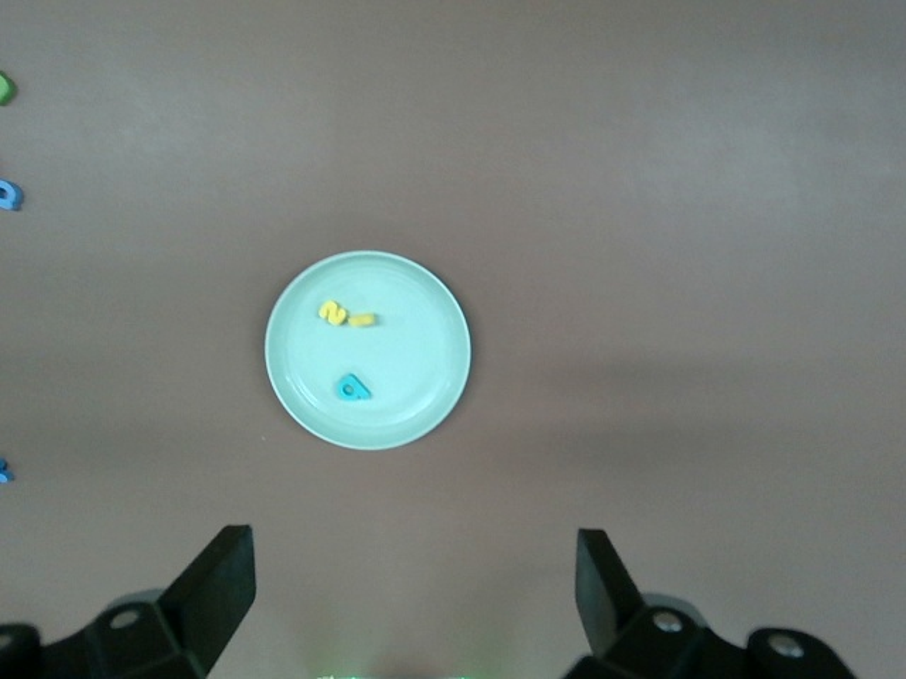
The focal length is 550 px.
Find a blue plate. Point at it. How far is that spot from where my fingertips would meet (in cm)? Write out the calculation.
Where the fingertips would meet: pixel (420, 541), depth ≈ 16.4 cm
Blue plate: pixel (401, 368), depth ≈ 56.0 cm
Forward = object depth − fingertip depth = 56.0 − 16.4 = 39.6 cm
Right of the fingertips ≈ -4.6 cm
Down from the fingertips ≈ -3.2 cm
Total distance = √(forward² + right² + down²) = √(39.6² + (-4.6)² + (-3.2)²) = 40.0 cm
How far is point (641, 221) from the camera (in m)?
0.550
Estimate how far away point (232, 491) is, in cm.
58.2
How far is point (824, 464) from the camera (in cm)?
62.0
